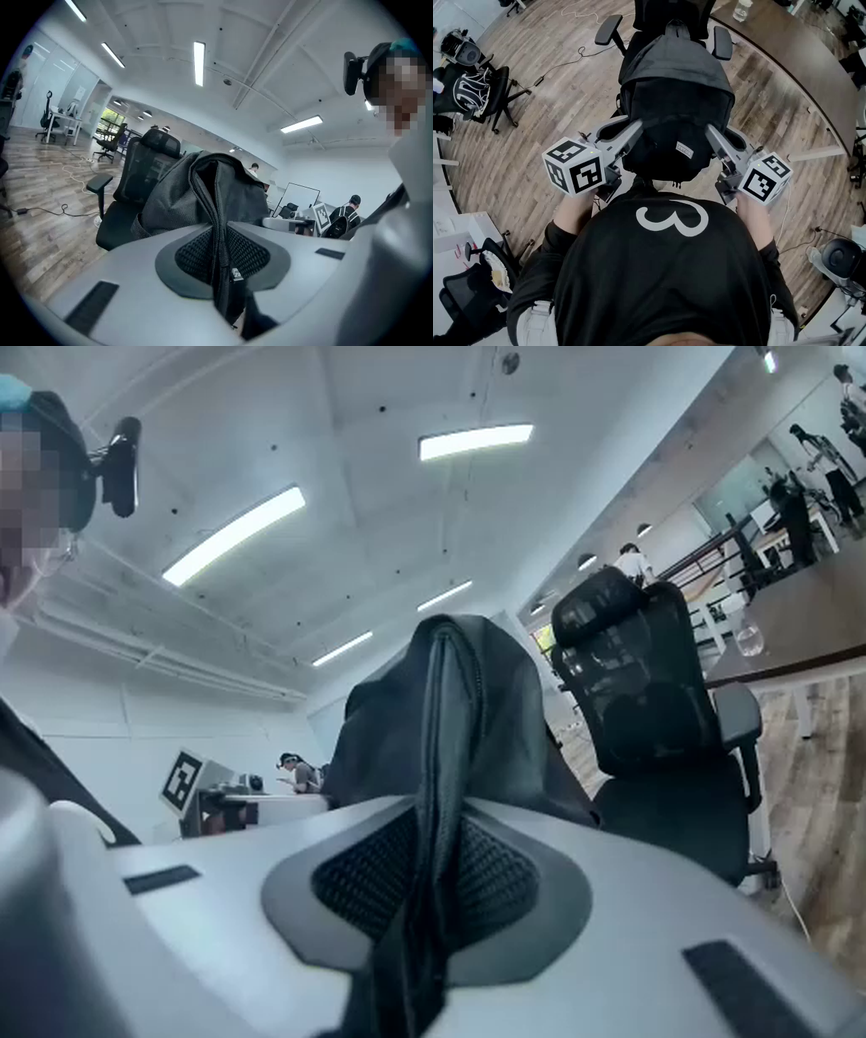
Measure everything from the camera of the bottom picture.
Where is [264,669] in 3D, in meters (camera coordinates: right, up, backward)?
(-3.249, 0.389, -4.405)

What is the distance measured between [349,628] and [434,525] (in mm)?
2602

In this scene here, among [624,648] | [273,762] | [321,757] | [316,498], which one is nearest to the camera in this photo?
[624,648]

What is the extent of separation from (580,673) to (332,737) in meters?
5.409

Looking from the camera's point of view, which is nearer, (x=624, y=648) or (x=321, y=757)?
(x=624, y=648)

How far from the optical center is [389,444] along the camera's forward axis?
208.0 centimetres

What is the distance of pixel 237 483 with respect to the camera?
5.432ft

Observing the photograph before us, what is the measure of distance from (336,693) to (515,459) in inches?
216.65

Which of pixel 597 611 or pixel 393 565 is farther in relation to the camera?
pixel 393 565

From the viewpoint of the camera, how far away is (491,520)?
13.624 feet

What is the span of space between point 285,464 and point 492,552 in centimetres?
425.7

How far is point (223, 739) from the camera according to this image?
306.2cm

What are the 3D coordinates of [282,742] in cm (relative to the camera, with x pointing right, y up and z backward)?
(-279.4, -95.7, -435.3)

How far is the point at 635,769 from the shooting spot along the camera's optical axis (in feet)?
2.533

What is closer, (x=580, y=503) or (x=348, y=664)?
(x=580, y=503)

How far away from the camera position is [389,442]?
81.12 inches

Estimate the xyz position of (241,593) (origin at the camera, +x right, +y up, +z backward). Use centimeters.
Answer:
(-274.5, 135.9, -302.9)

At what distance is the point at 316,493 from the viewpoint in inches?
89.62

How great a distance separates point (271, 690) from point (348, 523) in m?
3.010

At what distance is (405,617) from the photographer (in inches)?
207.51

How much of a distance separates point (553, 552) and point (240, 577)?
191.02 inches

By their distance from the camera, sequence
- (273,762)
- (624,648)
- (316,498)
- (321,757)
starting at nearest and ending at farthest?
(624,648), (316,498), (273,762), (321,757)

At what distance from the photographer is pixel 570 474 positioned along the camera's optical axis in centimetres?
262.0
